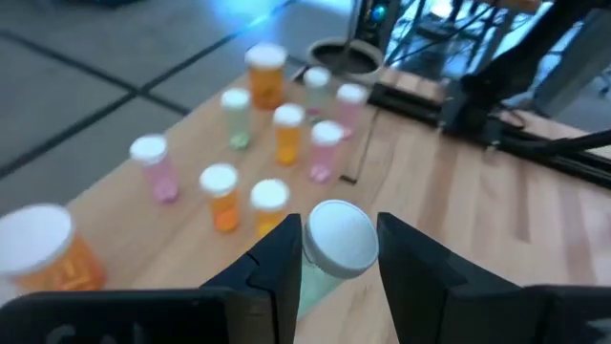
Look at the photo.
> Say which is more distant from the camera: the green medicine bottle located at column 236, row 96 or the white cap located at column 340, row 235.
the green medicine bottle
> What's the grasp width for the white cap located at column 340, row 235? In centimetres, please.
2.5 centimetres
> How far off is the pink bottle located at column 149, row 147 from whoever took this picture? In centimetres, please.
25.0 centimetres
